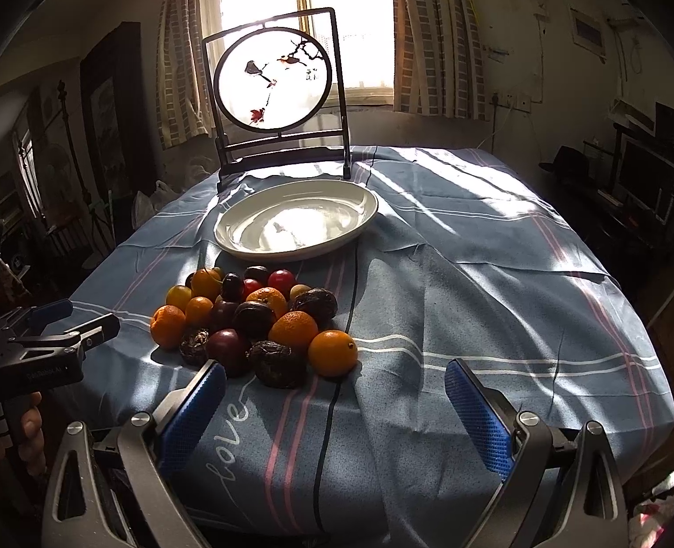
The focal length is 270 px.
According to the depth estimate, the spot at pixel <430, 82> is 88.1 cm from the camera.
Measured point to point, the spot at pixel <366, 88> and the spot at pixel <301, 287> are 129.0 cm apart.
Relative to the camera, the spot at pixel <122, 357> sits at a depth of 22.1 cm.
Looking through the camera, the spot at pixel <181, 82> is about 99.8 cm away.
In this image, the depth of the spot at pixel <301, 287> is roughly 27.6 cm.
